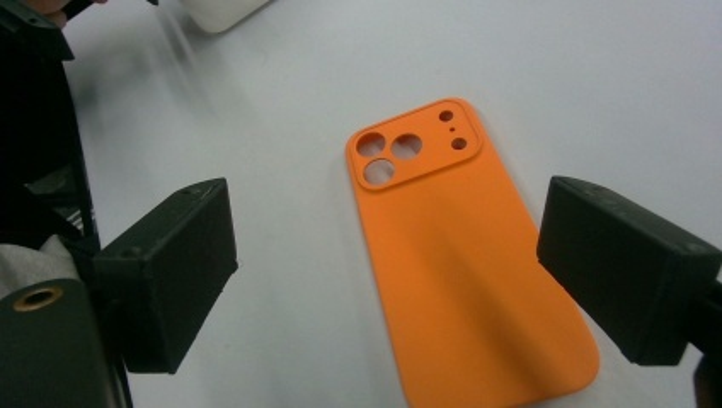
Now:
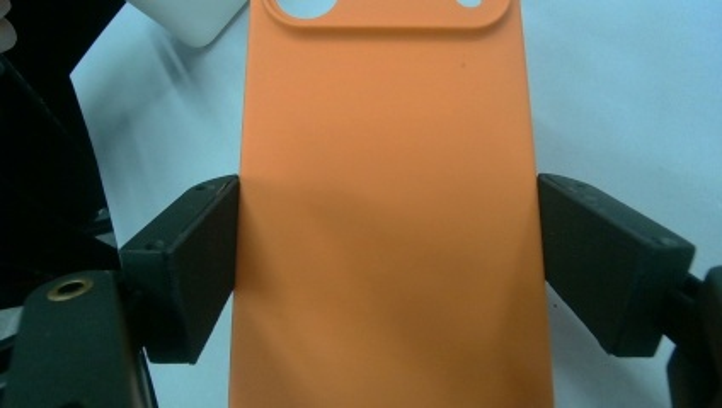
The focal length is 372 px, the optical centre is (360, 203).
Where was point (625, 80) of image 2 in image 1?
[579, 122]
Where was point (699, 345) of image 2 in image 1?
on the gripper
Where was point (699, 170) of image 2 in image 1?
[623, 192]
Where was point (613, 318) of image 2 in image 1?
on the gripper
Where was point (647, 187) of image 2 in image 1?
hidden
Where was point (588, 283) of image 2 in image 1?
on the gripper
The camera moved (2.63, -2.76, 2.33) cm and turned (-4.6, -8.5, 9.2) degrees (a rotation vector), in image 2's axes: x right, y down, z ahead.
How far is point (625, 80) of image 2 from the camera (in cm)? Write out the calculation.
Same point in image 1: (579, 122)
Lens distortion: small
Without the rotation = (579, 122) rotated by (4.6, 8.5, -9.2) degrees = (647, 36)
Parallax in y = 36 - 80 = -44 px
Pixels from centre = 36 - 203 = -167 px
Depth = (focal length * move down - pixels from centre * move ahead) / parallax = (372 * (-2.76) - (-167) * 2.33) / (-44) = (-1026.72 - (-389.11)) / (-44) = -637.61 / (-44) = 14.5 cm
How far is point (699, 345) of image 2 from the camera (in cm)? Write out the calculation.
Same point in image 1: it moves with the camera, so can't triangulate
Estimated depth ~ 6.0 cm
